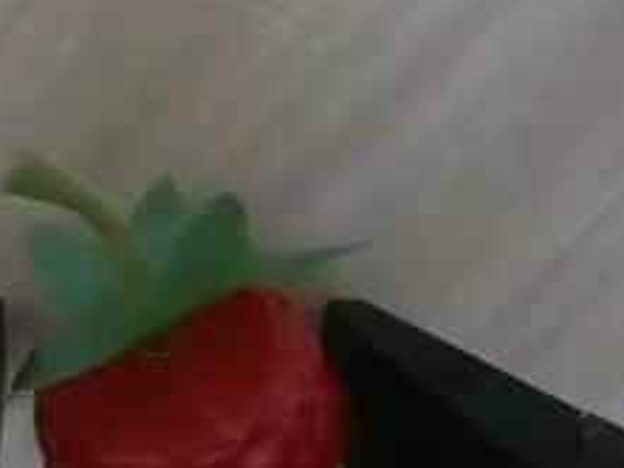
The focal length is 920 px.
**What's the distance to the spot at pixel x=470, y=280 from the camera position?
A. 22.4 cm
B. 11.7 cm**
B

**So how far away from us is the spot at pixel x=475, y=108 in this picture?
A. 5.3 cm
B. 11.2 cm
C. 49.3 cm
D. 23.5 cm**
B

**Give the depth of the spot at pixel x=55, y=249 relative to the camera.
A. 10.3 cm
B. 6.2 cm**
A

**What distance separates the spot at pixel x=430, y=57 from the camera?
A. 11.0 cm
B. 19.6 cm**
A

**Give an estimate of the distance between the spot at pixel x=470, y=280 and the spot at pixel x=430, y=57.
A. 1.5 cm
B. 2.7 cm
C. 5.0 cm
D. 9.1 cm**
B

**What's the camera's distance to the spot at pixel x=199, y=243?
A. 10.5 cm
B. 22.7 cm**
A

